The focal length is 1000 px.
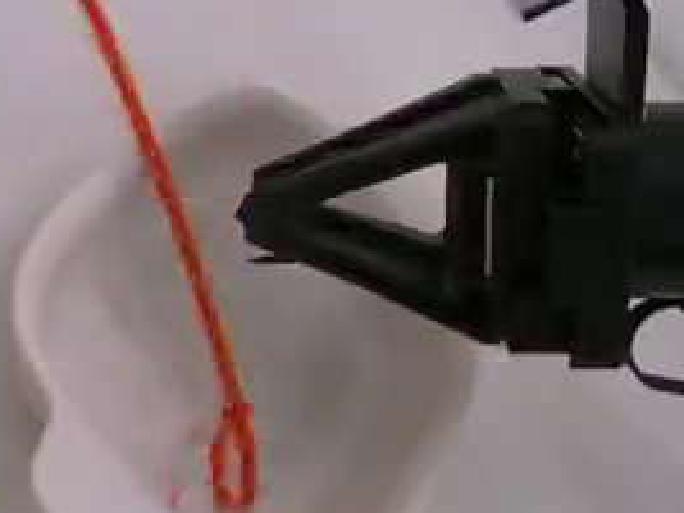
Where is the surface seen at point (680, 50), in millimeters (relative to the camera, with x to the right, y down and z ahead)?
(303, -185, 909)

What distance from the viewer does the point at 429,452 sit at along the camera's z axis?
0.34 metres

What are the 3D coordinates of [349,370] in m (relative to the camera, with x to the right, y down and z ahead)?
(0.003, 0.044, 0.389)

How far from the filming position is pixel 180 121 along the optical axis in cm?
36.0

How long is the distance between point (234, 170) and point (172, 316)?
0.07m

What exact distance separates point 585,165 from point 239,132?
17.0cm

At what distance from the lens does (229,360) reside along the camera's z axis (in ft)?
1.10

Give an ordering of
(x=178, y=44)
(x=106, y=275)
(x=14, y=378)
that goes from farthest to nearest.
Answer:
(x=178, y=44), (x=106, y=275), (x=14, y=378)

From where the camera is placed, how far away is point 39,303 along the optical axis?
269 mm

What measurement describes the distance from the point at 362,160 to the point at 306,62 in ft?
0.79

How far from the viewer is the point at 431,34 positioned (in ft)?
2.04

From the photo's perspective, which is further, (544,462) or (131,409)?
(544,462)

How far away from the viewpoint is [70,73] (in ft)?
1.26

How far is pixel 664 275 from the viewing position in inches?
10.84

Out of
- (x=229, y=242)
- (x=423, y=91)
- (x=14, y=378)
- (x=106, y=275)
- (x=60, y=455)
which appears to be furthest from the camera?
(x=423, y=91)

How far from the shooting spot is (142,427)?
1.025 ft

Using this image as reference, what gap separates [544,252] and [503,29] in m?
0.47

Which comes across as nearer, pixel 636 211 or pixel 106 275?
pixel 636 211

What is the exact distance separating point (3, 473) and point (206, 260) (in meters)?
0.12

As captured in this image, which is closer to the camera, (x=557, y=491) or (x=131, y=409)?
(x=131, y=409)

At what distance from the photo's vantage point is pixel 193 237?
36.7 cm

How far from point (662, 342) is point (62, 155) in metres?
0.39

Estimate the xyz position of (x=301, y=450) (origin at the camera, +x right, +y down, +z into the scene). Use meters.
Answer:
(-0.015, 0.068, 0.351)
